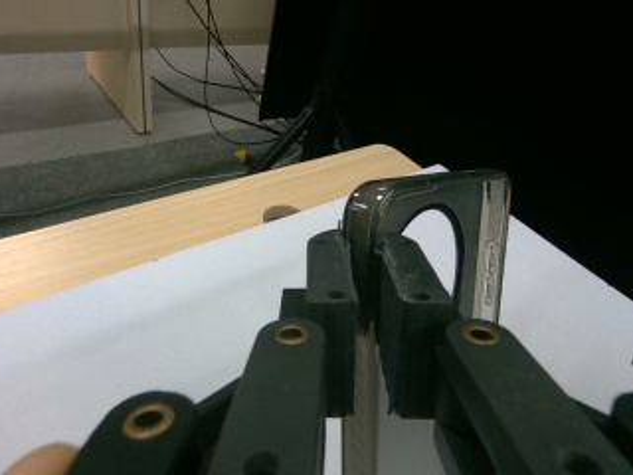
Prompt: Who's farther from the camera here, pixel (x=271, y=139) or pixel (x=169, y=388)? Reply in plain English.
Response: Pixel (x=271, y=139) lies farther out.

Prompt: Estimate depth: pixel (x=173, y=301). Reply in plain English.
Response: Approximately 334 millimeters.

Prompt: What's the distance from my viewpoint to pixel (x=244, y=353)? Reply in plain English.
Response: About 314 millimeters from the camera.

